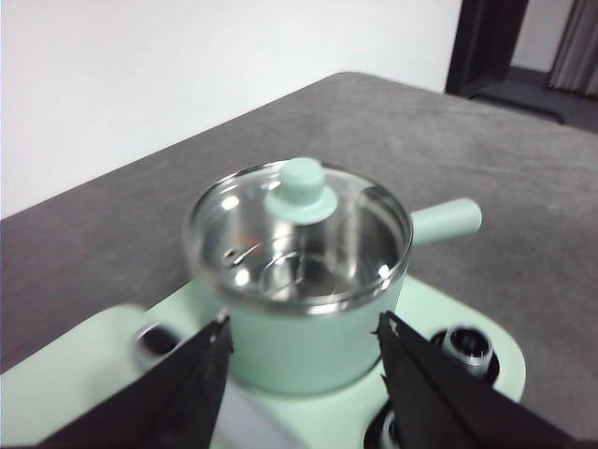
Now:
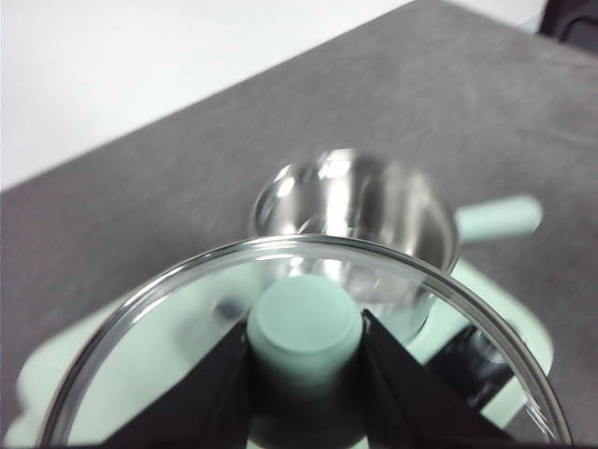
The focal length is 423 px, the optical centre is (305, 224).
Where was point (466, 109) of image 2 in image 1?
[393, 154]
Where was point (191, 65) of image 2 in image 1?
[117, 129]
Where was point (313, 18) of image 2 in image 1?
[240, 86]
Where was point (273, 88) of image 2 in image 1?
[205, 149]
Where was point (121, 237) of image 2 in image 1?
[35, 303]
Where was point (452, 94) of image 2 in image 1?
[378, 143]
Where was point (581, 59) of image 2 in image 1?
[486, 109]
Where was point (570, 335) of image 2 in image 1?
[533, 344]
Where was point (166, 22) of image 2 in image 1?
[90, 85]
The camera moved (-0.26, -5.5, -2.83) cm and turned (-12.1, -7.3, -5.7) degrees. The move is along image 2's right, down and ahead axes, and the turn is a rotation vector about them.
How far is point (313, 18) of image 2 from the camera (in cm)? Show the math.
In image 1: (240, 86)
Lens distortion: small
Corrected for the turn = (240, 86) rotated by (12.1, 7.3, 5.7) degrees = (311, -24)
Disparity in y = -24 − 18 = -42 px
Pixels from centre = -24 − 224 = -248 px
Depth = (focal length × move down − pixels from centre × move ahead) / disparity = (423 × (-5.5) − (-248) × (-2.83)) / (-42) = (-2326.5 − 701.84) / (-42) = -3028.34 / (-42) = 72.1 cm
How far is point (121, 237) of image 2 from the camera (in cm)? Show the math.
In image 1: (35, 303)
Lens distortion: small
Corrected for the turn = (35, 303) rotated by (12.1, 7.3, 5.7) degrees = (106, 188)
Disparity in y = 188 − 237 = -49 px
Pixels from centre = 188 − 224 = -36 px
Depth = (focal length × move down − pixels from centre × move ahead) / disparity = (423 × (-5.5) − (-36) × (-2.83)) / (-49) = (-2326.5 − 101.88) / (-49) = -2428.38 / (-49) = 49.6 cm
